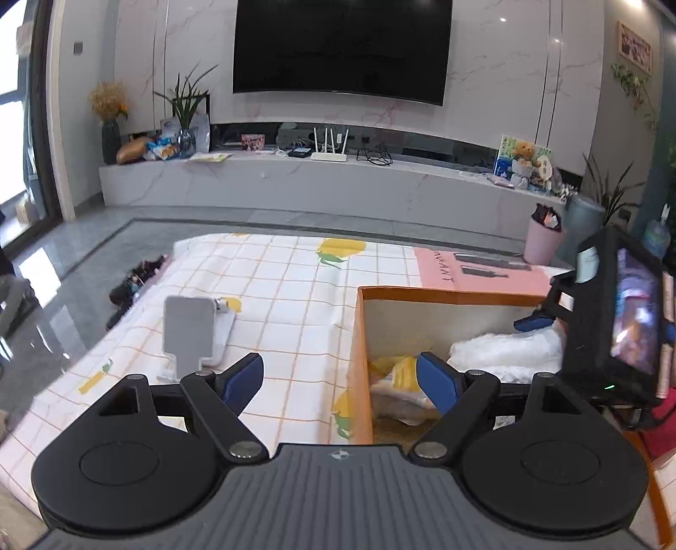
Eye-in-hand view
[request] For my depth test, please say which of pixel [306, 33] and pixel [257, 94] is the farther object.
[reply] pixel [257, 94]
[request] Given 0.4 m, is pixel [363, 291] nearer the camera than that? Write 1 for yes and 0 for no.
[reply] 1
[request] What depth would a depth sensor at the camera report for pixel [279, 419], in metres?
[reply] 0.28
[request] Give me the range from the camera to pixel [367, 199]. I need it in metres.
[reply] 1.67
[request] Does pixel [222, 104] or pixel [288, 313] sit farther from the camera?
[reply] pixel [222, 104]
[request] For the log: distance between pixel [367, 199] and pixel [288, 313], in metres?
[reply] 1.36
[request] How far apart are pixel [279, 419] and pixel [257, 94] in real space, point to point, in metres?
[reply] 1.87
